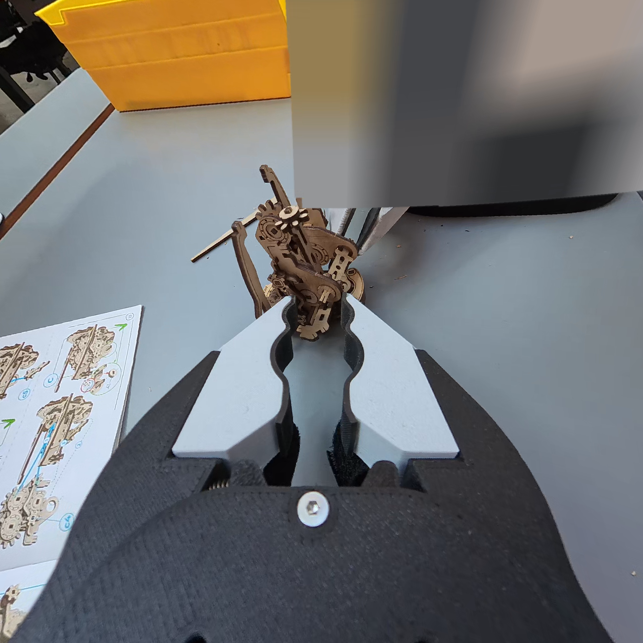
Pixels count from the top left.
The spot at [1, 446] is less than 4.4 inches from camera, true? Reply YES or NO. NO
Tell me the distance from the camera to the spot at [64, 295]. 9.0 inches
The spot at [510, 299] vs the spot at [165, 460], which is nearer the lens? The spot at [165, 460]
which one closer to camera, the spot at [192, 195] or the spot at [412, 432]? The spot at [412, 432]
Checking: how far is the spot at [501, 447] from my camera right now? 2.5 inches
I'd like to know the distance between the spot at [501, 447] and the spot at [165, 460]. 3.1 inches
